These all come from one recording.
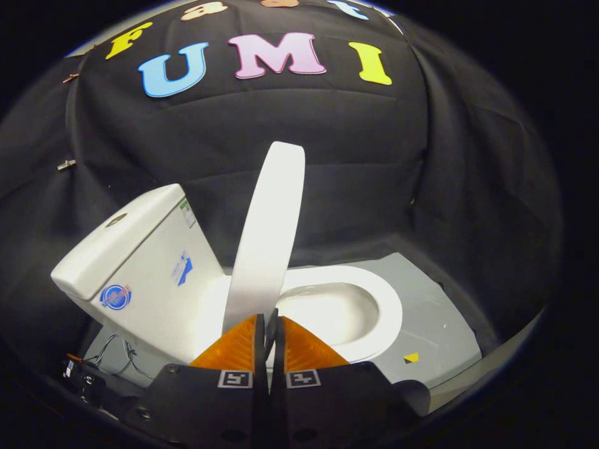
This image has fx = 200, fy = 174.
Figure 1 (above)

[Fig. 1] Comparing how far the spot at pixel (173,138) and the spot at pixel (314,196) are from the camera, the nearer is the spot at pixel (173,138).
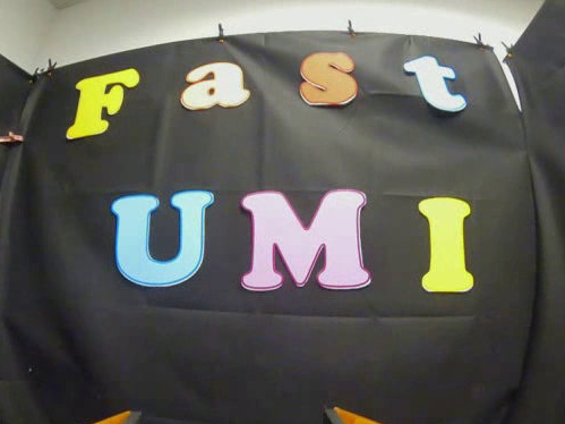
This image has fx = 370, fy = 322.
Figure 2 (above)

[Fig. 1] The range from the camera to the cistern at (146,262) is 25.2 cm.
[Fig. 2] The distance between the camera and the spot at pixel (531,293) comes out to 90.0 cm.
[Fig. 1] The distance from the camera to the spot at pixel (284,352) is 8.8 cm.
